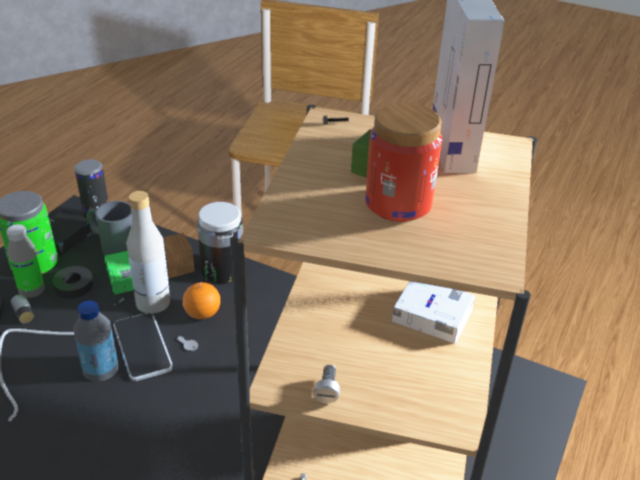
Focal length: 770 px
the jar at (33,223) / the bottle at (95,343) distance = 0.31 meters.
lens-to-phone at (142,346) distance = 1.29 meters.
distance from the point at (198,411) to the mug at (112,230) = 0.42 meters.
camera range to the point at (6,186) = 3.24 meters.
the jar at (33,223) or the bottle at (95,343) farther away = The jar.
